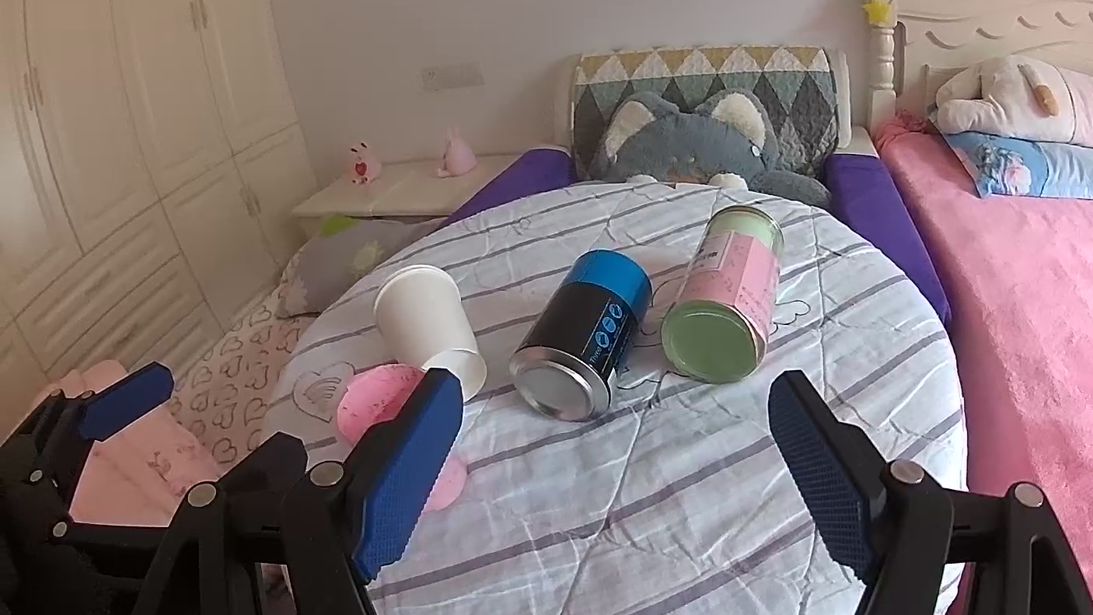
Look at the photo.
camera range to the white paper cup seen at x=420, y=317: 31.1 centimeters
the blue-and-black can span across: 5.8 centimeters
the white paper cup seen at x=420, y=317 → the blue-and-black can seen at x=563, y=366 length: 11.6 centimeters
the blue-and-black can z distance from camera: 26.6 centimeters
